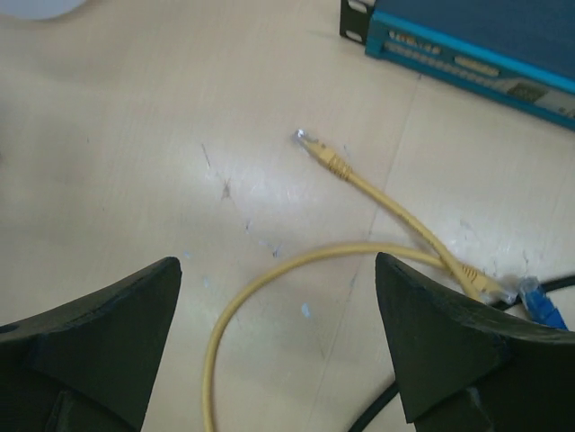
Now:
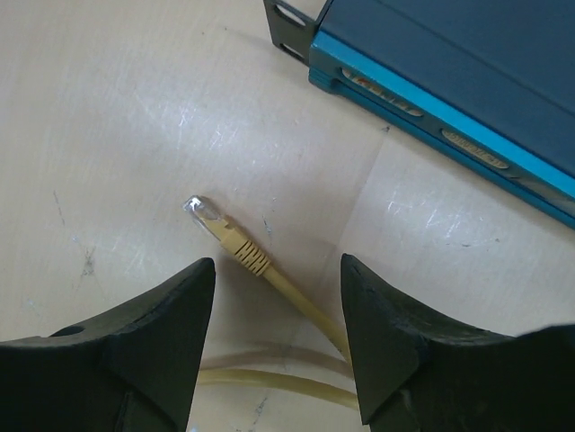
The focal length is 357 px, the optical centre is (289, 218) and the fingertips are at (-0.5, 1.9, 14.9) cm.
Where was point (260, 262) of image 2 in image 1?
[344, 169]
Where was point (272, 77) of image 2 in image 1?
[341, 55]
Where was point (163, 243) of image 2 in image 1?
[276, 168]
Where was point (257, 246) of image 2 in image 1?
[341, 161]
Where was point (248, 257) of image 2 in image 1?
[336, 166]
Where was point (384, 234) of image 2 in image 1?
[426, 148]
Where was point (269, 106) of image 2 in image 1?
[340, 73]
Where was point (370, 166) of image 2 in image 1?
[411, 102]
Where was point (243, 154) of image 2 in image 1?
[326, 105]
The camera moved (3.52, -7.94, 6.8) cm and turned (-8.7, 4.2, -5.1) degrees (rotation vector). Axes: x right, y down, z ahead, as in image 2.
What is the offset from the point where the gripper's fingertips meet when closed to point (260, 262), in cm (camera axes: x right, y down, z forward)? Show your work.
Same point in image 1: (344, 169)
Lens distortion: small
Without the rotation = (344, 169) rotated by (8.7, -4.2, 5.1) degrees = (325, 117)
Parallax in y = 117 - 262 = -145 px
Pixels from centre = 117 - 218 = -101 px
Depth = (focal length · move down - pixels from centre · move ahead) / parallax = (357 · (-7.94) - (-101) · 6.8) / (-145) = (-2834.58 - (-686.8)) / (-145) = -2147.78 / (-145) = 14.8 cm
Right of the camera = (x - centre x) · depth / focal length = (260 - 289) · 14.8 / 357 = -1.2 cm
Down from the camera = (y - centre y) · depth / focal length = (262 - 218) · 14.8 / 357 = 1.8 cm
From the fingertips = (right, down, depth) - fingertips = (-1.2, 1.8, 14.8) - (-0.5, 1.9, 14.9) = (-0.7, -0.1, -0.1) cm
Between the fingers? yes
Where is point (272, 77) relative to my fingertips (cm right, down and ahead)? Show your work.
Same point in image 1: (341, 55)
Lens distortion: small
Without the rotation = (341, 55) rotated by (8.7, -4.2, 5.1) degrees = (336, -9)
Parallax in y = -9 - 77 = -86 px
Pixels from centre = -9 - 218 = -227 px
Depth = (focal length · move down - pixels from centre · move ahead) / parallax = (357 · (-7.94) - (-227) · 6.8) / (-86) = (-2834.58 - (-1543.6)) / (-86) = -1290.98 / (-86) = 15.0 cm
Right of the camera = (x - centre x) · depth / focal length = (272 - 289) · 15.0 / 357 = -0.7 cm
Down from the camera = (y - centre y) · depth / focal length = (77 - 218) · 15.0 / 357 = -5.9 cm
From the fingertips = (right, down, depth) - fingertips = (-0.7, -5.9, 15.0) - (-0.5, 1.9, 14.9) = (-0.2, -7.8, 0.1) cm
Between the fingers? no
